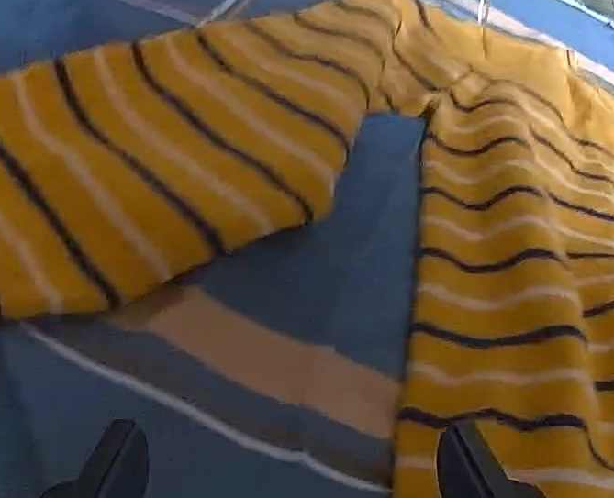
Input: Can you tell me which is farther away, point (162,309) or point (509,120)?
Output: Point (509,120) is farther.
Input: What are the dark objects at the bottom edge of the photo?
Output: The gripper's fingers
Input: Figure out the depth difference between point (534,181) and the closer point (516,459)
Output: Around 9 centimetres, I think.
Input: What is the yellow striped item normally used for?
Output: It is worn as clothing on the upper body.
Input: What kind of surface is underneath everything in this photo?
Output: Blue fabric with brown and white stripes
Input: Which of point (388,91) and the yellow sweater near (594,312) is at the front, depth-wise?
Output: It looks like the yellow sweater near (594,312) is nearer.
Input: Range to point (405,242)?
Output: 25 centimetres from the camera.
